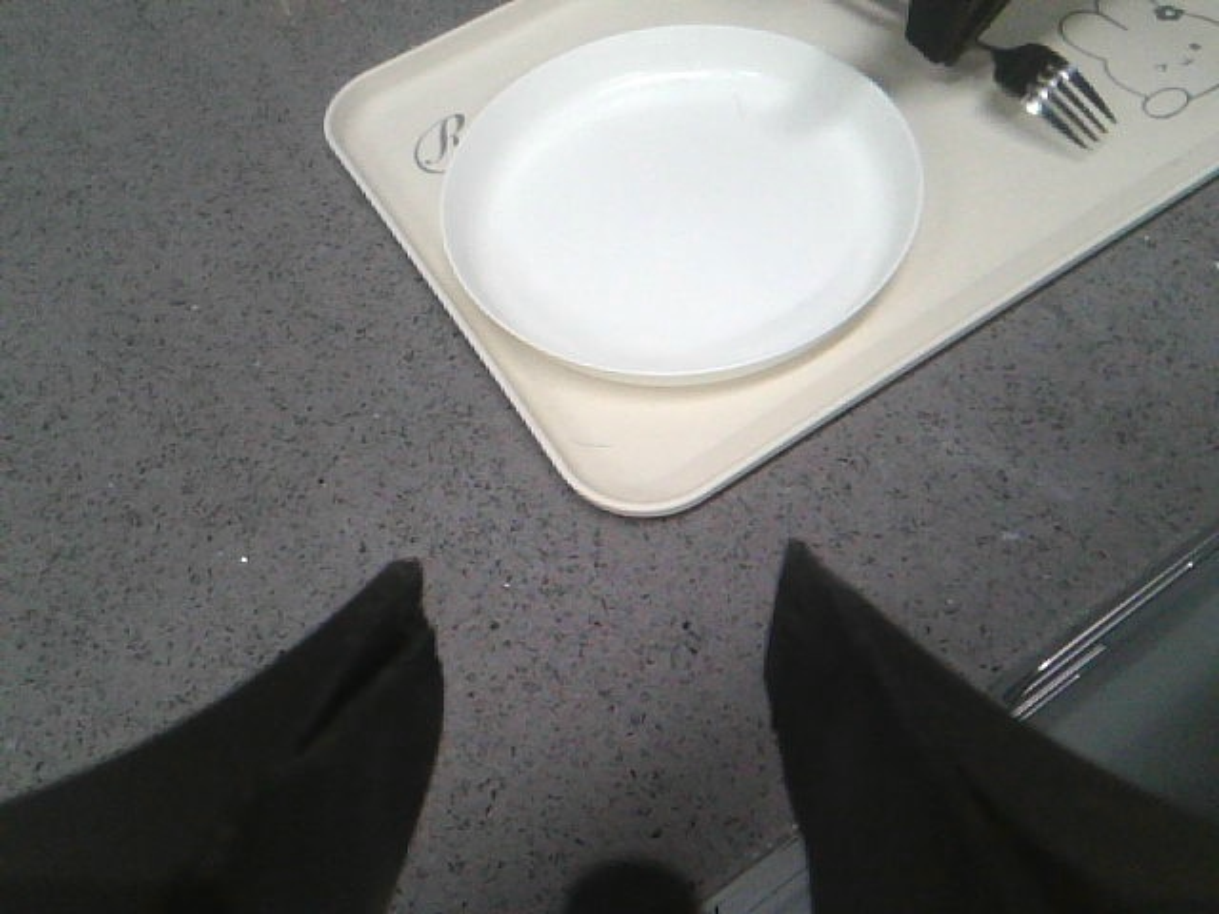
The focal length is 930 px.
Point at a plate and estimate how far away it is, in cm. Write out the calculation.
Location: (679, 200)
Edges: (442, 204), (920, 204)
Apparent size = 920 - 442 = 478 px
True size ≈ 18.2 cm
Depth = focal length × true size / apparent size = 930 × 18.2 / 478 = 35.4 cm
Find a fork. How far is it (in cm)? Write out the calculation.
Location: (1035, 75)
Edges: (1006, 47), (1101, 135)
Apparent size = √((1101 - 1006)² + (135 - 47)²) = 129 px
True size ≈ 5.1 cm
Depth = focal length × true size / apparent size = 930 × 5.1 / 129 = 36.8 cm
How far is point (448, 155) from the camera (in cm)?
40.9
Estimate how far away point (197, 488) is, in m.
0.334
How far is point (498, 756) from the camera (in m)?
0.272
